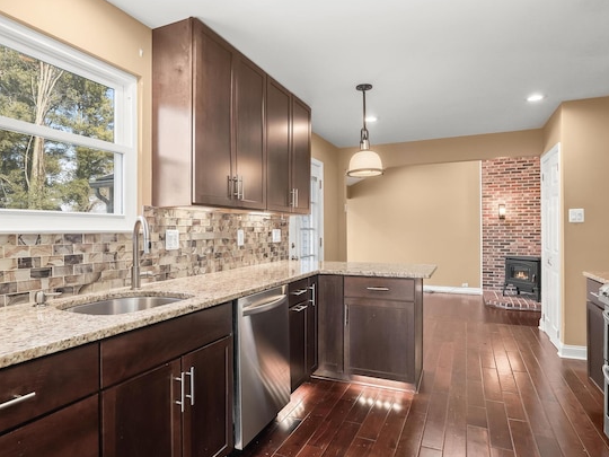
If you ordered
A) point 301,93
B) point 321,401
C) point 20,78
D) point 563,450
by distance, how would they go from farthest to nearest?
point 301,93 → point 321,401 → point 563,450 → point 20,78

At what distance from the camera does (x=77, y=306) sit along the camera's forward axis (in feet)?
5.64

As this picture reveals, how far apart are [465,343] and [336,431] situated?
236cm

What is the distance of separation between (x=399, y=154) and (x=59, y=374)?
497 centimetres

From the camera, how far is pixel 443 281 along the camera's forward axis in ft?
24.3

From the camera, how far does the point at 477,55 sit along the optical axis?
278 centimetres

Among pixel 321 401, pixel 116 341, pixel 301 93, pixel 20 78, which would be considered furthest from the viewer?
pixel 301 93

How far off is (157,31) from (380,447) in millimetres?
2771

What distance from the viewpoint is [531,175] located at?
23.4 feet

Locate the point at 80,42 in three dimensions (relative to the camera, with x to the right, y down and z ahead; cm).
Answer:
(-114, -95, 188)

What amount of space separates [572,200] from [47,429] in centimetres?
443

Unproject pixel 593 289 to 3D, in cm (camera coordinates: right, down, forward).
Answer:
(207, 43, 283)

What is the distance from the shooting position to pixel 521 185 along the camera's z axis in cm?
717

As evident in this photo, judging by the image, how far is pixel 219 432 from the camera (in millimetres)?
1792

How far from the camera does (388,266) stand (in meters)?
3.27

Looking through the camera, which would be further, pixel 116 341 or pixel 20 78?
pixel 20 78

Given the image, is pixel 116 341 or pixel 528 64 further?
pixel 528 64

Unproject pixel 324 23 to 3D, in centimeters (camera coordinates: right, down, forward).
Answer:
(12, -124, 229)

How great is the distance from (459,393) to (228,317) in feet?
6.52

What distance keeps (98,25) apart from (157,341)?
1695mm

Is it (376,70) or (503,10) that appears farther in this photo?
(376,70)

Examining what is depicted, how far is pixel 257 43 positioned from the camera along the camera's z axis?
99.7 inches

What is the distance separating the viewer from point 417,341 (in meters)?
2.89
